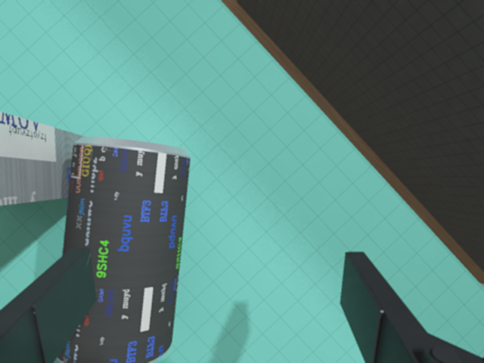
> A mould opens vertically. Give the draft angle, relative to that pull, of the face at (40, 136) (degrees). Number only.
0
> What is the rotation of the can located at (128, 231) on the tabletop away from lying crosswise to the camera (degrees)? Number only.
84
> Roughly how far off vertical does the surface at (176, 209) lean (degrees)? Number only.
24
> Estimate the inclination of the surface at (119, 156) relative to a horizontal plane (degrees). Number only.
4
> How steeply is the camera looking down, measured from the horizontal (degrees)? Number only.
88
